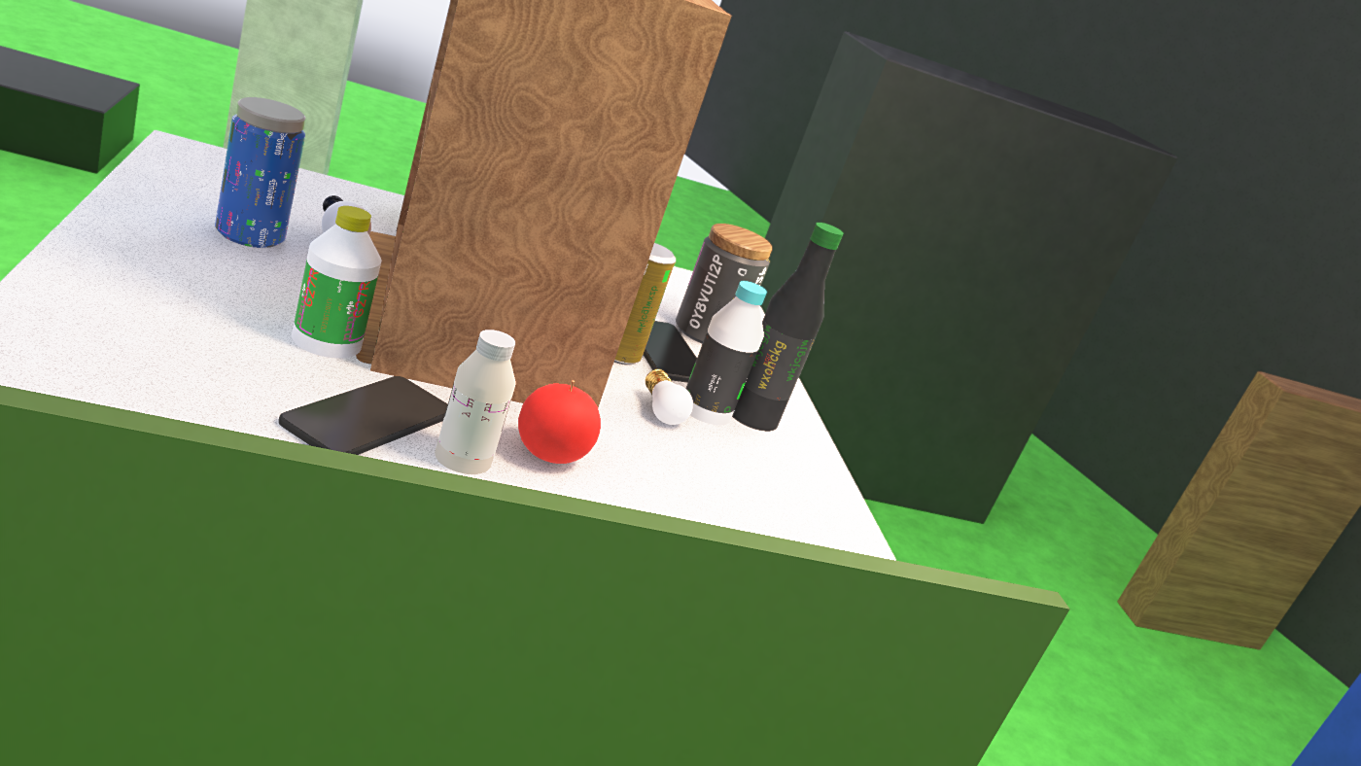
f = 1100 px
(1) Which of these is closer to the viewer: the spot at x=387, y=540 or the bottle at x=727, y=356? Use a full sentence.
Solution: Of the bottle at x=727, y=356 and the spot at x=387, y=540, the one nearer the lens is the spot at x=387, y=540.
(2) Which of the two, the jar at x=720, y=275 or the spot at x=919, y=194, is further from the camera? Use a full sentence.
Solution: Comparing the jar at x=720, y=275 with the spot at x=919, y=194, the object at greater depth is the spot at x=919, y=194.
(3) What is the distance between the camera and the spot at x=627, y=282? Use a full sentence.
Solution: The camera sees the spot at x=627, y=282 at a depth of 1042 millimetres.
(4) Depth of the spot at x=366, y=250 from the viewer? Use a full sentence.
Solution: The spot at x=366, y=250 is at a depth of 1014 millimetres.
